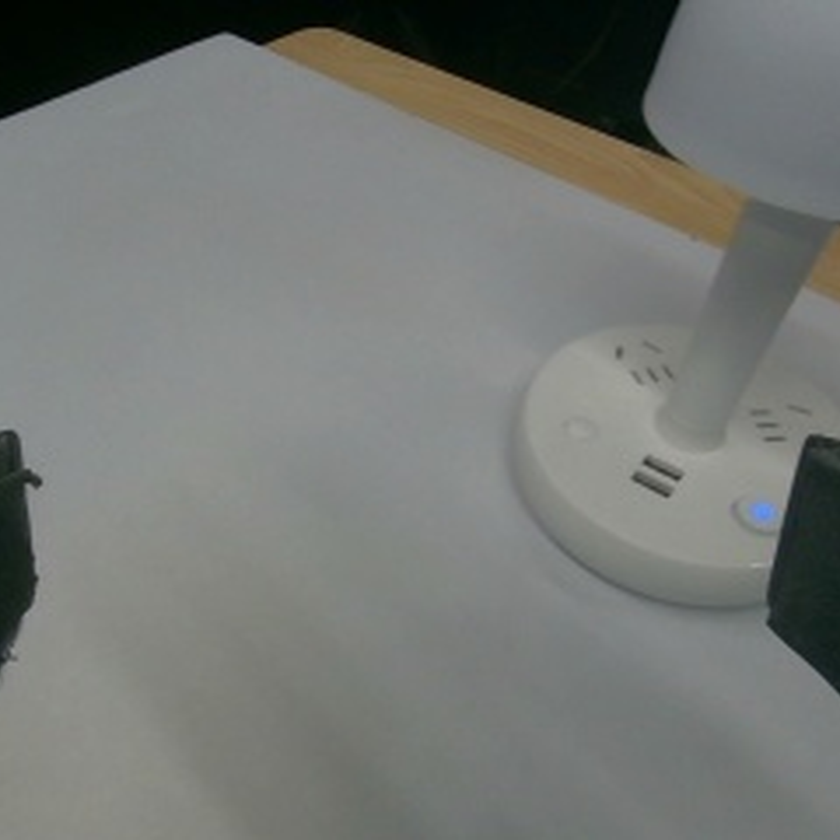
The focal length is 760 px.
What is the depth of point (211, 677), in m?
0.25
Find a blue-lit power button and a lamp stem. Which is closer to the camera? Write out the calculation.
Blue-lit power button: pixel (757, 509), depth ~ 24.3 cm
Lamp stem: pixel (778, 243), depth ~ 20.4 cm
Comparison: 20.4 < 24.3
Answer: lamp stem
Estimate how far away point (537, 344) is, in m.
0.34
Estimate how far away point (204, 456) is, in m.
0.31
